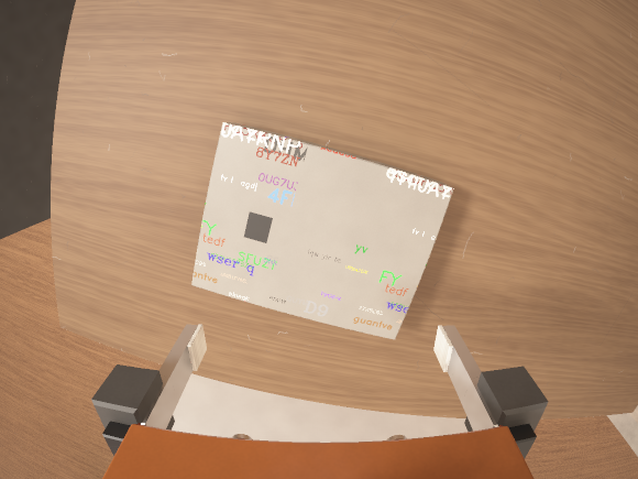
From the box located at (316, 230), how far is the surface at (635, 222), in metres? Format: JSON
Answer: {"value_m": 0.302}
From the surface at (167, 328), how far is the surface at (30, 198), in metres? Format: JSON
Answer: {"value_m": 0.461}
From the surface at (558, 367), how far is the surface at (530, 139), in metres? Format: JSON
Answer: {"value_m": 0.231}
